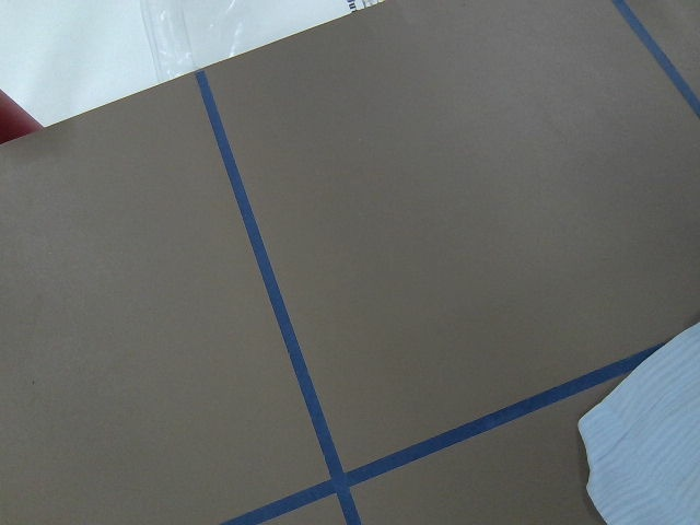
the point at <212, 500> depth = 37.3 centimeters
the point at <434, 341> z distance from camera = 39.6 centimeters
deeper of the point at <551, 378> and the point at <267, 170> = The point at <267, 170>
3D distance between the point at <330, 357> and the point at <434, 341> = 8.2 centimeters
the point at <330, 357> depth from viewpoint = 39.9 centimeters
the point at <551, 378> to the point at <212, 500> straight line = 26.6 centimeters
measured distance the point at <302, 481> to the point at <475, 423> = 13.4 centimeters
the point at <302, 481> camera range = 37.2 centimeters
